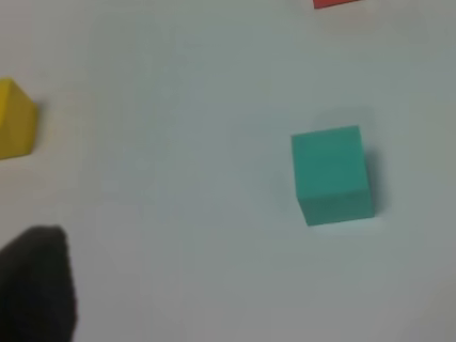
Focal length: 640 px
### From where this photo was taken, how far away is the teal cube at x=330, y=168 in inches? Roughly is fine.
14 inches.

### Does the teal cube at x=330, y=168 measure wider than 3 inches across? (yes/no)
No.

